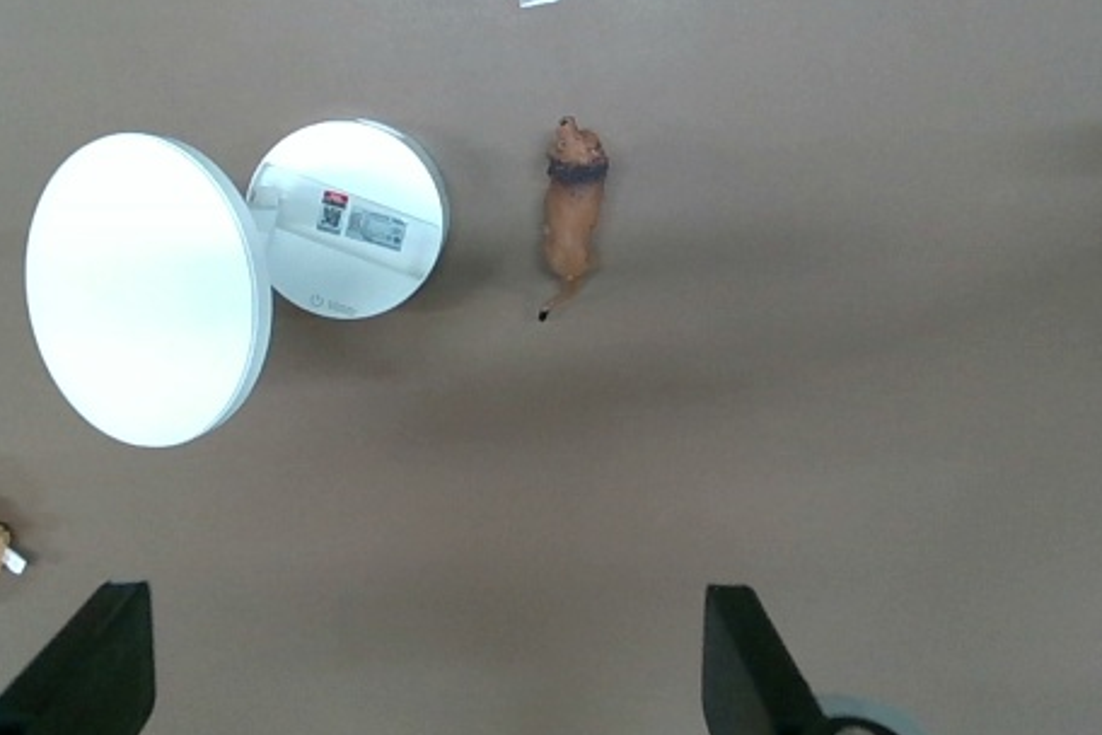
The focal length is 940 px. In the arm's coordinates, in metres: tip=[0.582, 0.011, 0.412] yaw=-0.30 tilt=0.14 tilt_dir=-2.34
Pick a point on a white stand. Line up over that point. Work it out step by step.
White stand: pixel (351, 223)
Where the gripper would land: (518, 207)
Gap right in the image ≈ -0.097 m
Gap up in the image ≈ -0.004 m
Image right, in the arm's axes = (cos(yaw), sin(yaw)) = (cos(-0.30), sin(-0.30)) = (0.955, -0.296)
Image up, in the arm's axes = (-sin(yaw), cos(yaw)) = (0.296, 0.955)
Move = gap right × image right + gap up × image up = -0.097 × (0.955, -0.296) + (-0.004) × (0.296, 0.955) = (-0.094, 0.025) m
Target = tip + move = (0.582, 0.011) + (-0.094, 0.025) = (0.488, 0.036) m
Distance to move = √((-0.094)² + 0.025²) = 0.097 m
Lined up already (within 0.02 m)? 0.097 ≥ 0.02, so no
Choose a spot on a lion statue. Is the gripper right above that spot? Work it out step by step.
Lion statue: pixel (573, 209)
Where the gripper would land: (518, 207)
Gap right in the image ≈ 0.032 m
Gap up in the image ≈ 0.007 m
Image right, in the arm's axes = (cos(yaw), sin(yaw)) = (cos(-0.30), sin(-0.30)) = (0.955, -0.296)
Image up, in the arm's axes = (-sin(yaw), cos(yaw)) = (0.296, 0.955)
Move = gap right × image right + gap up × image up = 0.032 × (0.955, -0.296) + 0.007 × (0.296, 0.955) = (0.033, -0.003) m
Target = tip + move = (0.582, 0.011) + (0.033, -0.003) = (0.615, 0.008) m
Distance to move = √(0.033² + (-0.003)²) = 0.033 m
Lined up (within 0.02 m)? 0.033 ≥ 0.02, so no
